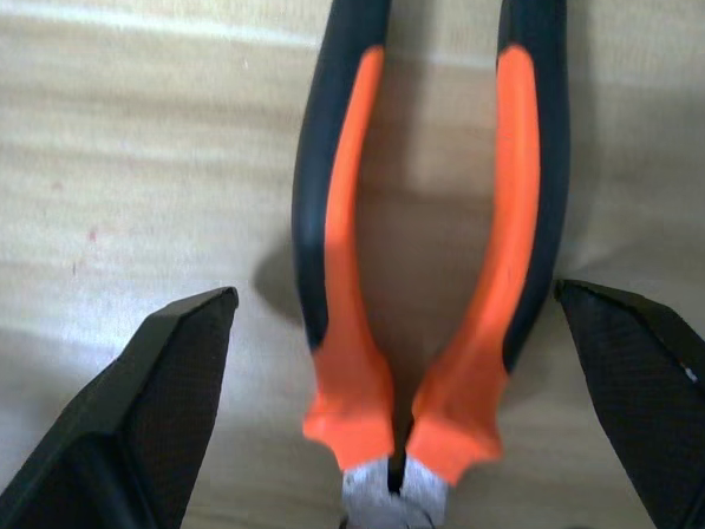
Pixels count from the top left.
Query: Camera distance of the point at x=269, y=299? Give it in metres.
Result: 0.114
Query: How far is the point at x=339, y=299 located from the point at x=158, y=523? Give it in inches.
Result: 1.9
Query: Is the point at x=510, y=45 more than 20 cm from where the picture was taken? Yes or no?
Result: no
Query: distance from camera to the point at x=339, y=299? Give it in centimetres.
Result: 9.3
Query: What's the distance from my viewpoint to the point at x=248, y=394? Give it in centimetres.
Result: 11.8
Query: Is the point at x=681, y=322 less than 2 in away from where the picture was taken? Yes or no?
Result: no
